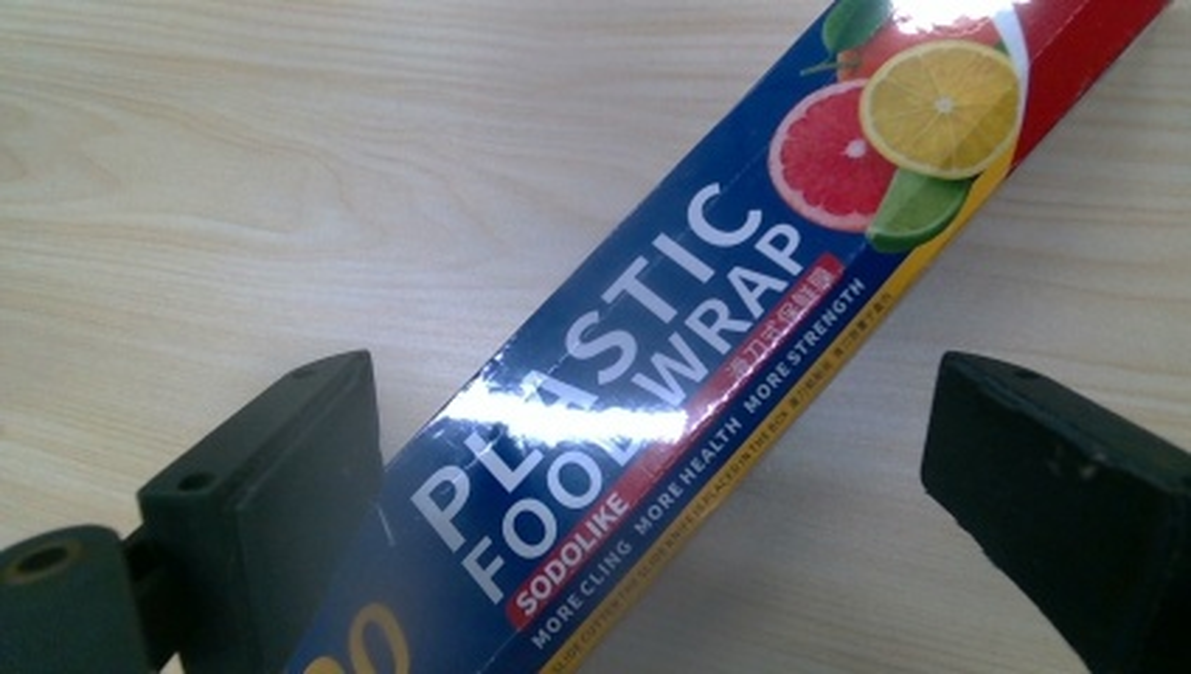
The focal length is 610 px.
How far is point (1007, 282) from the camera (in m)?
0.16
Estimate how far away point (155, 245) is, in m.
0.20
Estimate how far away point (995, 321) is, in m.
0.16
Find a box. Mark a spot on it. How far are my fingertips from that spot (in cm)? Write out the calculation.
Where the fingertips would meet: at (643, 372), depth ~ 11.2 cm
Box: at (568, 470), depth ~ 11.1 cm
Ahead = object depth - fingertip depth = 11.1 - 11.2 = -0.1 cm
Right of the fingertips ~ -1.4 cm
Down from the fingertips ~ 1.8 cm
Straight-line distance = sqrt(ahead**2 + right**2 + down**2) = sqrt((-0.1)**2 + (-1.4)**2 + 1.8**2) = 2.3 cm
